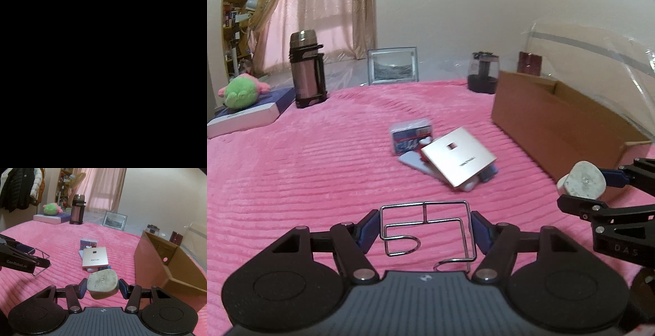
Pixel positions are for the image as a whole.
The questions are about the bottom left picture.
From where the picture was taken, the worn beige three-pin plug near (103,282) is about 12.6 centimeters away.
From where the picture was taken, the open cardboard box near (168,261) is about 43.5 centimeters away.
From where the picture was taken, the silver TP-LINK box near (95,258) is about 33.4 centimeters away.
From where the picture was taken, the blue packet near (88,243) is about 41.8 centimeters away.
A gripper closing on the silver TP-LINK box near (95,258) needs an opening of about 8.5 centimeters.
